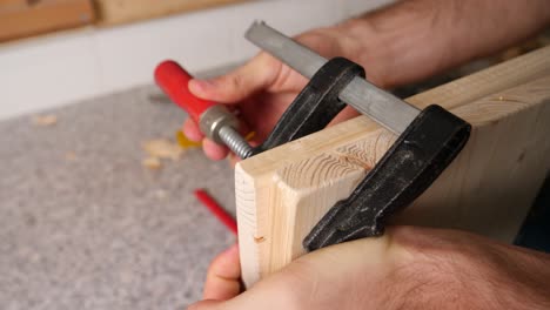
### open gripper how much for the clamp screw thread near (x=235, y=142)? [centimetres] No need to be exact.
1

